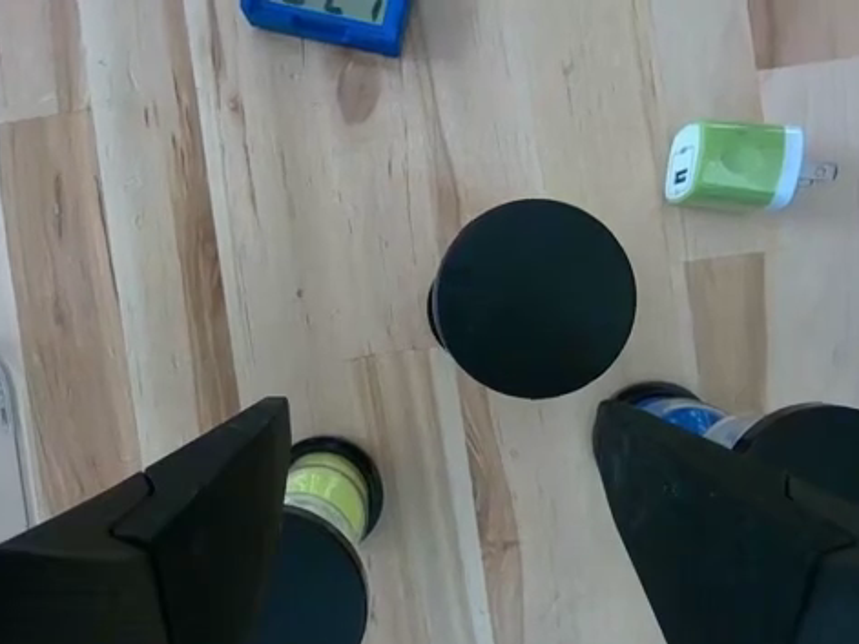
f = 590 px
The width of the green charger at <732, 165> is 3 cm.
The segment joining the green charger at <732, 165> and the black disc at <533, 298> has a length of 12 cm.
